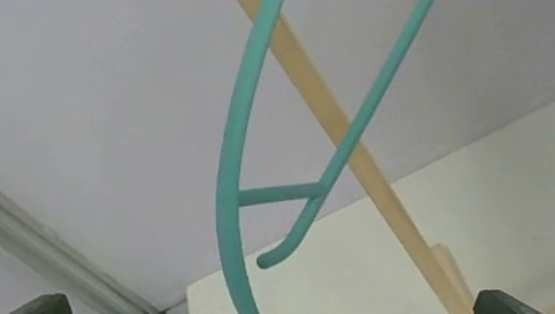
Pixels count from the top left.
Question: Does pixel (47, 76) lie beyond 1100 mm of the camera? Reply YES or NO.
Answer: NO

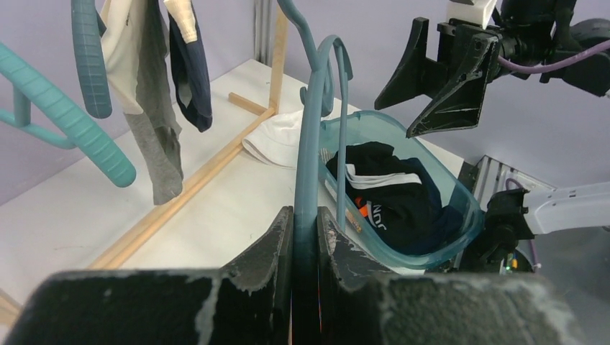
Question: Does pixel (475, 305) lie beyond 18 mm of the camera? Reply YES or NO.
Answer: YES

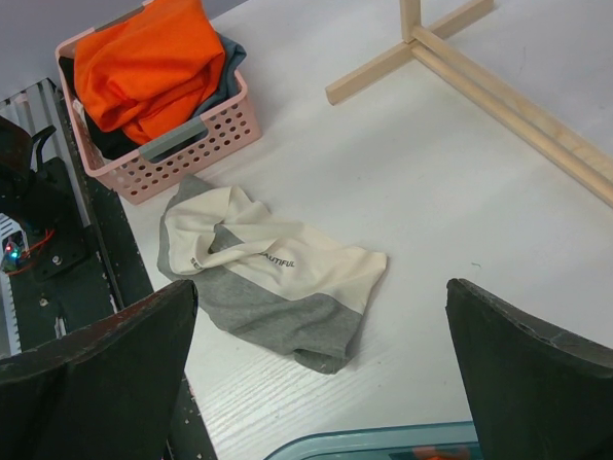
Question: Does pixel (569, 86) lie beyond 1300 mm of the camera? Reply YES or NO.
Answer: NO

